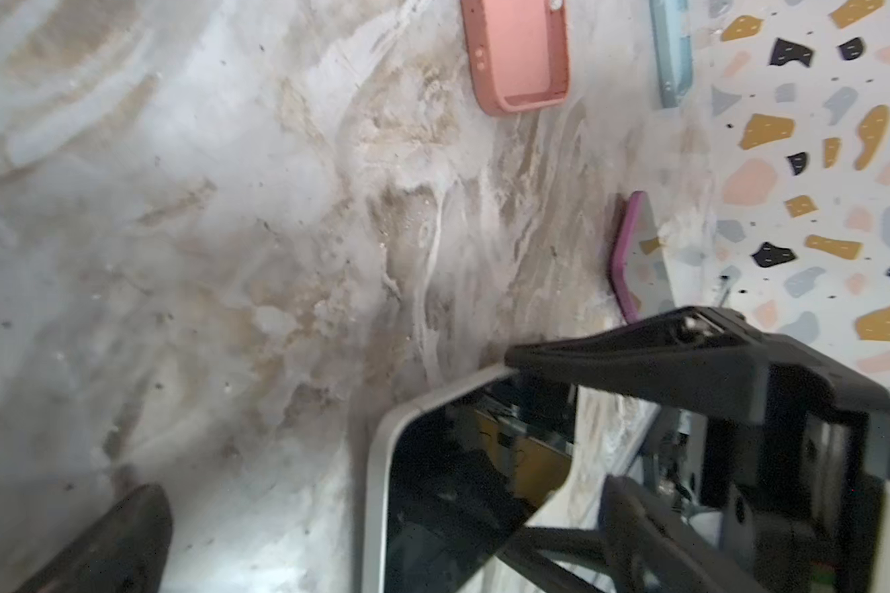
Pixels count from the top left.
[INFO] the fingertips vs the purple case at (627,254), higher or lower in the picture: lower
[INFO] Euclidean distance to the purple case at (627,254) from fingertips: 254 mm
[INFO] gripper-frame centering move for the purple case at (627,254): right 159 mm, down 42 mm
